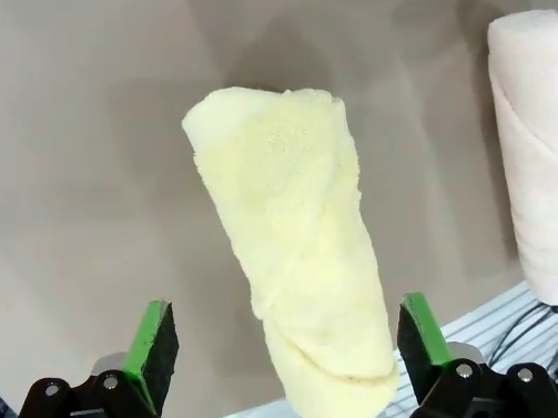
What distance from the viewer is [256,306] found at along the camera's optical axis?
0.212 m

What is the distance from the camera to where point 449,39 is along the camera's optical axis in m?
0.236

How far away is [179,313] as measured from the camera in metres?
0.273

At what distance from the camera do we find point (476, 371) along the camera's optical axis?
0.092 meters

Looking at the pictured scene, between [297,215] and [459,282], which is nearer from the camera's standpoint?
[297,215]

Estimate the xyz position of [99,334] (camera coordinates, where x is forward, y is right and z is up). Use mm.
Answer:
(270, -133, -94)

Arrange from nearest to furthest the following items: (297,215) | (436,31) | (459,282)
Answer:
(297,215)
(436,31)
(459,282)

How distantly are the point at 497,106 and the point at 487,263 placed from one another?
0.444 feet

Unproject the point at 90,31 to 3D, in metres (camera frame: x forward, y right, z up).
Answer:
(0.203, -0.111, 0.104)

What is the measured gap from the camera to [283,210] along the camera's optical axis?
0.597 ft

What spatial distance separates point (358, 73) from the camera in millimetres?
236

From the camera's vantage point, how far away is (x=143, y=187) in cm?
24.0

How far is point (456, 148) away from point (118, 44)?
232 millimetres

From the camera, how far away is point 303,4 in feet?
0.713

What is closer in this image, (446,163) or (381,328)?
(381,328)

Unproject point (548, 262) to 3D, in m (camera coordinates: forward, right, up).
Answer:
(0.247, 0.197, -0.041)

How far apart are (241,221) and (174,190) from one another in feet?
0.244

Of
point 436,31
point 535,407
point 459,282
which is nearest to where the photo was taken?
point 535,407

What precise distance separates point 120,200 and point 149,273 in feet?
0.177

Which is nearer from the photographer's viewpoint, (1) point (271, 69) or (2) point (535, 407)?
(2) point (535, 407)

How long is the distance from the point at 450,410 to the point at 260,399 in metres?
0.267

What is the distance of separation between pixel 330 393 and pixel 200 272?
115mm

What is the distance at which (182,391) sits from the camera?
0.299 meters
